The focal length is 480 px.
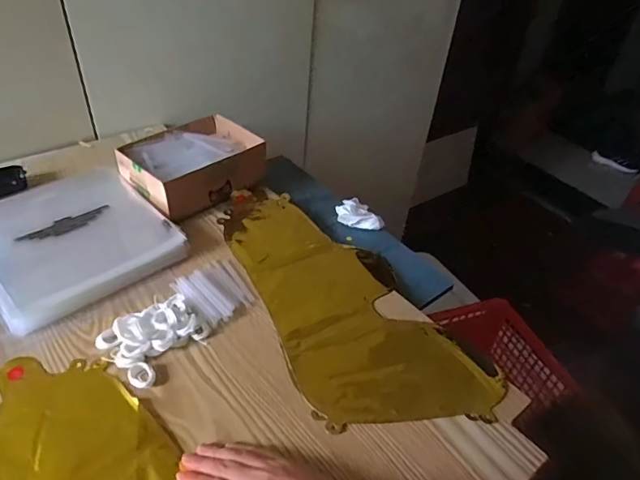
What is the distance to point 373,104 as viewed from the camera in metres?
1.520

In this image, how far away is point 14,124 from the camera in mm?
776

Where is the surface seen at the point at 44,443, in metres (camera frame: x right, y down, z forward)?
(-0.249, 0.184, 0.431)

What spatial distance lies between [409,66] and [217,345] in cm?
116.4

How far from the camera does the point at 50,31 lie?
0.725 m

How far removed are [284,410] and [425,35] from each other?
1179 mm

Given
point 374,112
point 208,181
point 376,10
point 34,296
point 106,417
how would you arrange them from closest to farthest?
point 106,417
point 34,296
point 208,181
point 376,10
point 374,112

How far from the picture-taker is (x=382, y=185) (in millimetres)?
1654

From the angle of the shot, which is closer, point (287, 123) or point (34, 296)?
point (34, 296)

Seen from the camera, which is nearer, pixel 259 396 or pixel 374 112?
pixel 259 396

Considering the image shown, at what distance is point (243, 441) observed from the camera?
44.6 centimetres

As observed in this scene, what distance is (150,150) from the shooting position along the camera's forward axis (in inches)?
27.38

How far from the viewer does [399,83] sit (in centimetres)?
145.3

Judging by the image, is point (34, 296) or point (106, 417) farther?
point (34, 296)

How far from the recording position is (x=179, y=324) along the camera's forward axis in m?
0.521

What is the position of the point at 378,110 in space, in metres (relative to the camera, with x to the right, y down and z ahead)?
(0.187, -0.415, 1.527)

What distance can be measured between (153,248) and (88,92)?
0.384 meters

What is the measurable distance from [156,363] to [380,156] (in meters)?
1.254

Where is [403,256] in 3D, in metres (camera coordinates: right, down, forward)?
(0.126, 0.025, 0.719)

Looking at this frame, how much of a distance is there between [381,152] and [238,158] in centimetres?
96.4

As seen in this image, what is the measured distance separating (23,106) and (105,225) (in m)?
0.313

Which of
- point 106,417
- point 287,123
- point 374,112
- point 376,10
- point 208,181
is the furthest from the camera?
point 374,112

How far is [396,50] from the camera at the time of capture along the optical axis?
142.5cm
